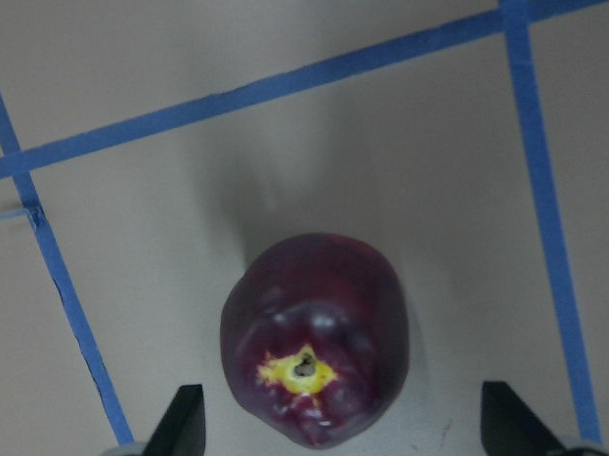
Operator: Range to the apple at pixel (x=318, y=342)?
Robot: It's about 15.9 centimetres away.
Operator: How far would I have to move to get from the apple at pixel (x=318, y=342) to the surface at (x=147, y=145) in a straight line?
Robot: About 12.6 centimetres.
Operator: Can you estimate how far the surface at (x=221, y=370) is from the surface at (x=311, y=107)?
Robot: About 14.2 centimetres apart.
